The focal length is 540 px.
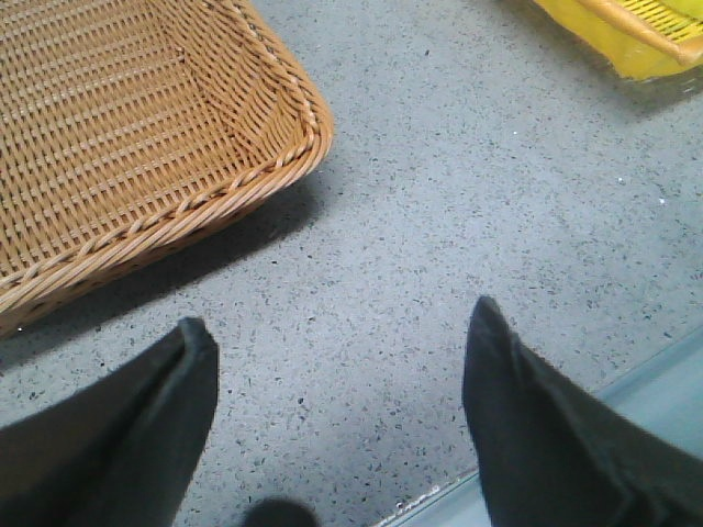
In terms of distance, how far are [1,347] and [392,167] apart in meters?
0.23

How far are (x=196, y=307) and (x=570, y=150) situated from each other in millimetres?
241

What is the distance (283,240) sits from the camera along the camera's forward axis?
0.998ft

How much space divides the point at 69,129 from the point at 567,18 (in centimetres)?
33.3

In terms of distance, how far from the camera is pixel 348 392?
0.846ft

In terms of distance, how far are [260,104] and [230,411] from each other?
16.5 cm

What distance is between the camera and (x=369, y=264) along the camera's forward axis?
29.6cm

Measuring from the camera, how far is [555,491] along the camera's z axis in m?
0.08

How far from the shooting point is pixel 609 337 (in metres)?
0.27

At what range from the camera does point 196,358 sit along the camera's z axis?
99mm

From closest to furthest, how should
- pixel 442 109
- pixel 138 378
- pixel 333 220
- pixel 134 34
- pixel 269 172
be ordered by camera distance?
pixel 138 378 → pixel 269 172 → pixel 333 220 → pixel 442 109 → pixel 134 34

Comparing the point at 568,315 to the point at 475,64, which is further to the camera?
the point at 475,64

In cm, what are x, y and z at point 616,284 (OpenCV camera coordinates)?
(13.9, 2.4, 28.5)

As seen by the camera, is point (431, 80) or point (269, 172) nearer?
point (269, 172)

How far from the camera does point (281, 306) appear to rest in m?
0.28

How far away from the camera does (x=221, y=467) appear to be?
241 millimetres

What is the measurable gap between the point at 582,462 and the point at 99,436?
6.4 cm

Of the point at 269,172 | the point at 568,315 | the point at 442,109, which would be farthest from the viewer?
the point at 442,109

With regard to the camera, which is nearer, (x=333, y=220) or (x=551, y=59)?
(x=333, y=220)

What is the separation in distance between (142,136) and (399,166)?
15.7 centimetres

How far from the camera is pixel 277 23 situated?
0.41 metres

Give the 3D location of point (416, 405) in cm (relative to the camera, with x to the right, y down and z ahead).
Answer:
(3.0, 7.8, 25.4)

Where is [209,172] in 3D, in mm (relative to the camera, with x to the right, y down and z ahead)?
(-83, -39, 313)
